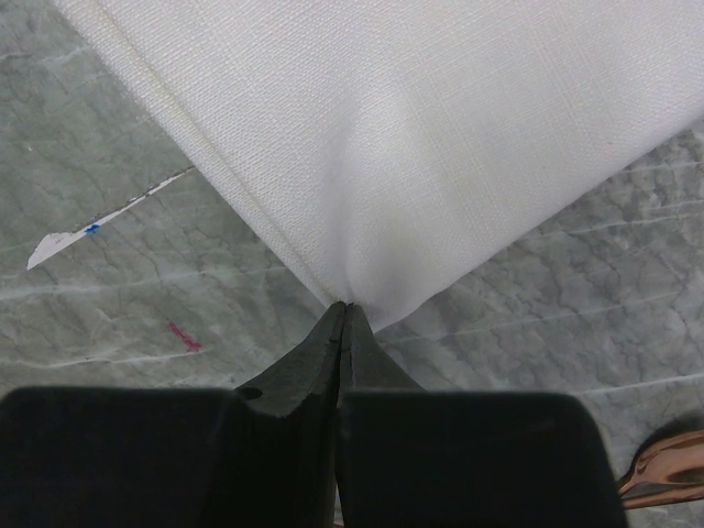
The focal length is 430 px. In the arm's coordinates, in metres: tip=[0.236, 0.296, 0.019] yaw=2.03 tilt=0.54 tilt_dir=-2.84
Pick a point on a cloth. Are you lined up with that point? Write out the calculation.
Cloth: at (387, 138)
Where the gripper would land: (344, 314)
Offset right in the picture ≈ 0.013 m
Offset up in the picture ≈ 0.060 m
Picture right, in the arm's axes = (cos(yaw), sin(yaw)) = (cos(2.03), sin(2.03)) = (-0.443, 0.896)
Picture up, in the arm's axes = (-sin(yaw), cos(yaw)) = (-0.896, -0.443)
Move = offset right · picture right + offset up · picture up = 0.013 · (-0.443, 0.896) + 0.060 · (-0.896, -0.443) = (-0.060, -0.015) m
Goal = tip + move = (0.236, 0.296) + (-0.060, -0.015) = (0.176, 0.281) m
Distance to move = √((-0.060)² + (-0.015)²) = 0.062 m
Lined up (within 0.02 m)? 0.062 ≥ 0.02, so no
